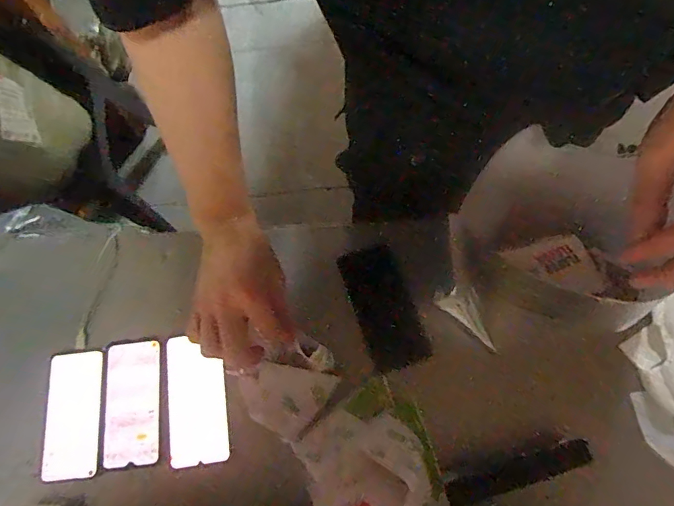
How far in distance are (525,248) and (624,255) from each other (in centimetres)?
18.1

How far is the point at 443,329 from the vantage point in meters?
0.559

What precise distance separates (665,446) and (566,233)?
0.291 meters

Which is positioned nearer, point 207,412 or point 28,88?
point 207,412

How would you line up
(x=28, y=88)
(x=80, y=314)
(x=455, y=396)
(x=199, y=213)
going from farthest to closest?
(x=28, y=88) → (x=80, y=314) → (x=455, y=396) → (x=199, y=213)

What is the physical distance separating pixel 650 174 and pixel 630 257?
0.062m

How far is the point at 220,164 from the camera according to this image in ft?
1.508

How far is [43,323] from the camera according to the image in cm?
60.8

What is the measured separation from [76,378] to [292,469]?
0.303 m

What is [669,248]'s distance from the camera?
0.995 ft

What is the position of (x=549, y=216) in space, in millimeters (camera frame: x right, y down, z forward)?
(236, -41, 495)

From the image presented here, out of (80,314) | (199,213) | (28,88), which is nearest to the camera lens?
(199,213)

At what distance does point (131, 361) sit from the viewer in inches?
22.93

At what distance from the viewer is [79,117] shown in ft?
3.645

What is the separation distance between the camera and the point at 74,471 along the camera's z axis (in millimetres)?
539

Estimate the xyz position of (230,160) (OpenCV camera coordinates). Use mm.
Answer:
(-111, -96, 464)

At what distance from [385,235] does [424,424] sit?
0.230 meters

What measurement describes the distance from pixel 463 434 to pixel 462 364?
3.12 inches

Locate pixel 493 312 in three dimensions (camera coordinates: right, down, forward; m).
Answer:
(0.190, 0.072, 0.541)

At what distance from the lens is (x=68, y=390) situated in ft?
1.881

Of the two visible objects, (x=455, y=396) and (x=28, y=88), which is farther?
(x=28, y=88)

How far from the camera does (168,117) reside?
41.9cm

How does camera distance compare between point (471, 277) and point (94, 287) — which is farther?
point (94, 287)
